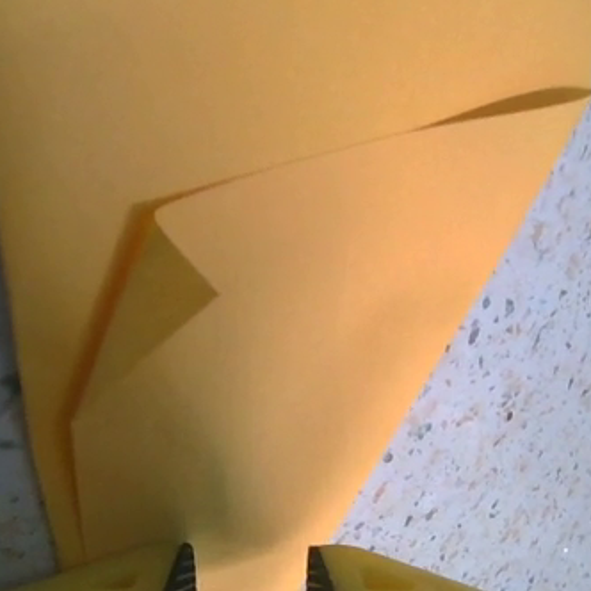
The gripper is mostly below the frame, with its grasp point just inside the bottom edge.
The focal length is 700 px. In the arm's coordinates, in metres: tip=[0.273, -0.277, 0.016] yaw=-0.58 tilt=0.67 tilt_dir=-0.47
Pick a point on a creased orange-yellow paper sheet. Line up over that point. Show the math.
Creased orange-yellow paper sheet: pixel (278, 120)
Spot straight below the gripper: (231, 560)
Gap right in the picture ≈ 0.006 m
Gap up in the picture ≈ 0.058 m
Picture right, in the arm's axes = (cos(yaw), sin(yaw)) = (cos(-0.58), sin(-0.58)) = (0.836, -0.548)
Picture up, in the arm's axes = (-sin(yaw), cos(yaw)) = (0.548, 0.836)
Move = gap right * picture right + gap up * picture up = 0.006 * (0.836, -0.548) + 0.058 * (0.548, 0.836) = (0.037, 0.045) m
Goal = tip + move = (0.273, -0.277) + (0.037, 0.045) = (0.310, -0.232) m
Length of the move = sqrt(0.037^2 + 0.045^2) = 0.058 m
Lined up already (within 0.02 m)? 0.058 >= 0.02, so no
